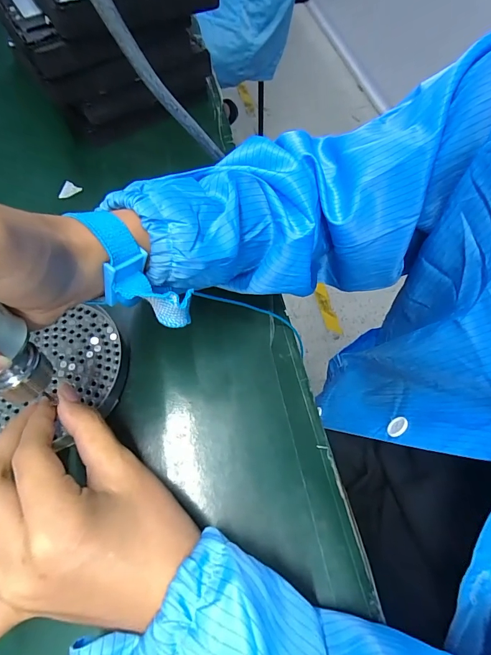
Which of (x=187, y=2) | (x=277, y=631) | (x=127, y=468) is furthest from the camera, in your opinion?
(x=187, y=2)

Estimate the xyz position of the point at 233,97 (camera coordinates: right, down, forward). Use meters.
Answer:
(-0.053, -1.005, 1.509)

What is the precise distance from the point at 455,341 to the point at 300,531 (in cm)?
16.5

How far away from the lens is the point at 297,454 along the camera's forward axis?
25.9cm

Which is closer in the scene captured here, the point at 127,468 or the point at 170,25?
the point at 127,468

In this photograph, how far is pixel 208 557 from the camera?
185mm

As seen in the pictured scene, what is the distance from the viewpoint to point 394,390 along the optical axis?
0.373 metres

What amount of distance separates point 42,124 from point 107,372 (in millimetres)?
289

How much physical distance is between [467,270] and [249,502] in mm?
222

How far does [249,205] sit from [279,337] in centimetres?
10.7

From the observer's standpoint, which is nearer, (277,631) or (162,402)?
(277,631)

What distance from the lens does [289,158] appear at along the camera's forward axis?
0.239 metres

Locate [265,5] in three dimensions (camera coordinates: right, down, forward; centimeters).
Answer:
(4.8, -79.6, 83.4)

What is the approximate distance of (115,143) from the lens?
0.379 metres

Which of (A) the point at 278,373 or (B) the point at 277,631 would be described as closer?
(B) the point at 277,631

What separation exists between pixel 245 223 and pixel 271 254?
28mm

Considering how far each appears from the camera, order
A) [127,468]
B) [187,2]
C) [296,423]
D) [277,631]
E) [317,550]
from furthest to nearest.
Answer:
[187,2], [296,423], [317,550], [127,468], [277,631]

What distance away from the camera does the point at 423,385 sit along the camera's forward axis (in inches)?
13.23

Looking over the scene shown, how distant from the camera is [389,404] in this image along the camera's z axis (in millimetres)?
363

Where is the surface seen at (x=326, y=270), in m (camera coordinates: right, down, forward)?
(0.083, -0.060, 0.375)

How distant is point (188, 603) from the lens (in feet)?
0.567

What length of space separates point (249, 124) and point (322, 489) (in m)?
1.591

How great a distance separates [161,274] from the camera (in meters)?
0.208
